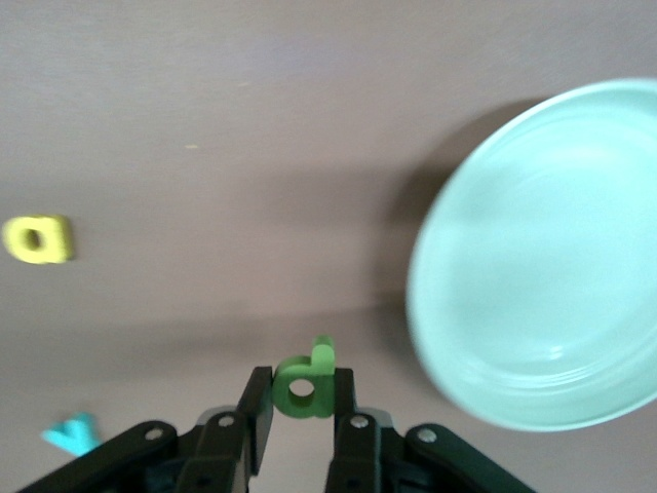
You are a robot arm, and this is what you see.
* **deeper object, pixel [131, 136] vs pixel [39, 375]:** pixel [39, 375]
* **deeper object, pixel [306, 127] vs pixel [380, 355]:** pixel [380, 355]
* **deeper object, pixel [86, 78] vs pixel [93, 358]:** pixel [93, 358]
